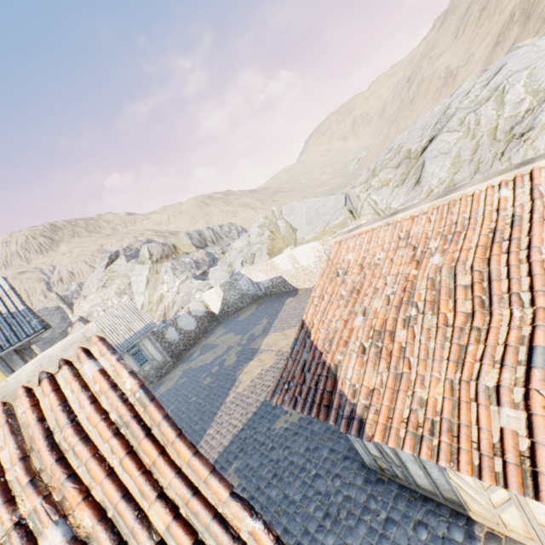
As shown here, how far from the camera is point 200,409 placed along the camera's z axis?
519 inches

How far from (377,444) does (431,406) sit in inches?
117

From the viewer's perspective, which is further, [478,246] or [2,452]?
[478,246]

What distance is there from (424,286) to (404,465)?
3554mm

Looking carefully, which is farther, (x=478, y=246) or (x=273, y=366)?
(x=273, y=366)

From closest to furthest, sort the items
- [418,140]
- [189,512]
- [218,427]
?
1. [189,512]
2. [218,427]
3. [418,140]

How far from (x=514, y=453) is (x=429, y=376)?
1.02 m

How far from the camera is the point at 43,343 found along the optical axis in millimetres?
45469

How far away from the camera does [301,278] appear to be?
19.8m

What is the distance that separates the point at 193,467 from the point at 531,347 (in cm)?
338

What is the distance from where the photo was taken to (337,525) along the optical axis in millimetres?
5586

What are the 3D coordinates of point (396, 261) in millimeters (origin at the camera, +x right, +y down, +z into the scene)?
(2240, -192, 4926)

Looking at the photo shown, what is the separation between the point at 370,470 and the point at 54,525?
625 centimetres

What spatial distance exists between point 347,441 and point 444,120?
15.6 m

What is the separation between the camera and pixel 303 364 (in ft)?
16.8

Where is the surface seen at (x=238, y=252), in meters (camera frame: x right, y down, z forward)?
(-4.28, -2.55, 34.66)

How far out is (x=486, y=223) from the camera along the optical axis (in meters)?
4.00

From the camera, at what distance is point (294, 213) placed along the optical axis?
2623 centimetres

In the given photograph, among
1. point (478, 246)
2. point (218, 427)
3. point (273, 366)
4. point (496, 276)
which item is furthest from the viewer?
point (273, 366)

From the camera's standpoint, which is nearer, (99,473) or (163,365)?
(99,473)

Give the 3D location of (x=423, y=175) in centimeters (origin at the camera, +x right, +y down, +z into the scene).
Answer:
(682, -436, 1229)

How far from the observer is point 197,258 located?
40.6 metres

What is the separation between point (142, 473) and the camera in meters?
2.21
